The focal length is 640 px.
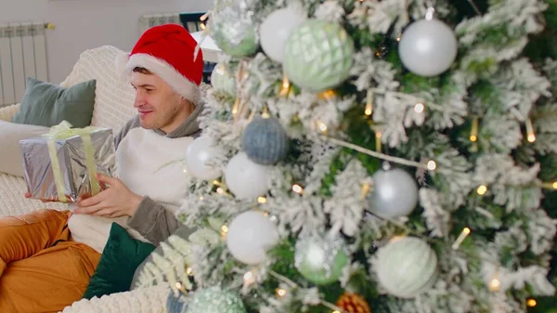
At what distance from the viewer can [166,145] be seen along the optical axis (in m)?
1.84

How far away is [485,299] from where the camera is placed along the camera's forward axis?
3.09ft

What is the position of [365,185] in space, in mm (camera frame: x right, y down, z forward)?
(121, 40, 892)

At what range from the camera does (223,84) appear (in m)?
1.07

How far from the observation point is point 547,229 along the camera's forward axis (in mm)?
943

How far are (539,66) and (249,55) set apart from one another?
0.44 m

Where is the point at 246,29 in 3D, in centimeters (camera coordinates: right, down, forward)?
(-5, -19, 96)

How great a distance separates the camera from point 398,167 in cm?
95

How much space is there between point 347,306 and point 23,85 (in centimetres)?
363

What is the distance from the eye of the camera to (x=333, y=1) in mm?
867

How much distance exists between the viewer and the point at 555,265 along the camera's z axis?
1078mm

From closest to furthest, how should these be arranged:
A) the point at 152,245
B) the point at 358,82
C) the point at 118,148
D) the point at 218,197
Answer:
the point at 358,82 → the point at 218,197 → the point at 152,245 → the point at 118,148

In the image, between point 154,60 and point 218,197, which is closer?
point 218,197

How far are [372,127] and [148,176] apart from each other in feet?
3.47

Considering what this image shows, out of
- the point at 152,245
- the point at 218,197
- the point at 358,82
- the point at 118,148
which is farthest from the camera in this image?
the point at 118,148

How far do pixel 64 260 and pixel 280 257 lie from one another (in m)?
0.99

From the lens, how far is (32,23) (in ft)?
13.1

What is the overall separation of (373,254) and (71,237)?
46.9 inches

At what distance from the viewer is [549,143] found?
3.12ft

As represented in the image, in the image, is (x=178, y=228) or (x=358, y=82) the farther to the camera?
(x=178, y=228)

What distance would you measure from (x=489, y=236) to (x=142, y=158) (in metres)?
1.13

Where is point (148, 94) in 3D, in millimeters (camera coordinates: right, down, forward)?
(-375, -179, 1831)

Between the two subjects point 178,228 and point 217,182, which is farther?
point 178,228
